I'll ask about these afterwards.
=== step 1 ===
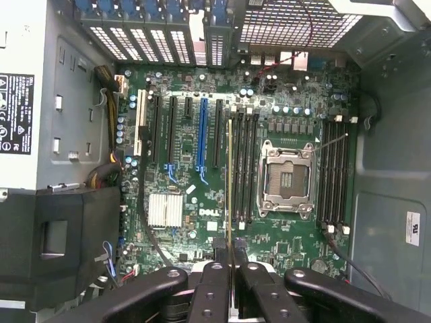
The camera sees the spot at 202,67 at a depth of 35.3 centimetres.
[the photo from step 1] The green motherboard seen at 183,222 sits 35.4 centimetres from the camera.
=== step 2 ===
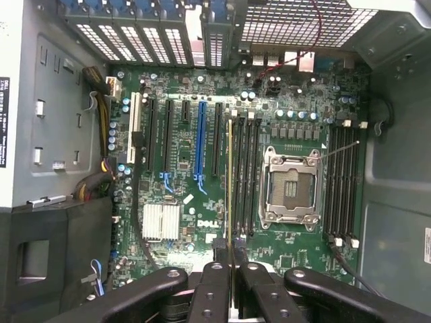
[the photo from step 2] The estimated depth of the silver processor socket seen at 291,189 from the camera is 32.8 centimetres.
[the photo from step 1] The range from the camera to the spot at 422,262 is 23.4 centimetres.
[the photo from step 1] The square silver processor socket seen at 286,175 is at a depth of 35.1 centimetres.
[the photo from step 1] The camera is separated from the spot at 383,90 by 30.7 centimetres.
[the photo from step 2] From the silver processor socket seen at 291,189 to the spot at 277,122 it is 8.5 centimetres.
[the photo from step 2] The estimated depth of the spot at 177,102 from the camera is 33.0 centimetres.
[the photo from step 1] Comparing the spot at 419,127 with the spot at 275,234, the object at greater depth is the spot at 275,234.
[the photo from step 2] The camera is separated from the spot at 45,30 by 21.0 centimetres.
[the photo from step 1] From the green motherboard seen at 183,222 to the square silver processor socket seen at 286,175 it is 15.2 centimetres.
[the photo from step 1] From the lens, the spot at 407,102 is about 26.6 centimetres away.
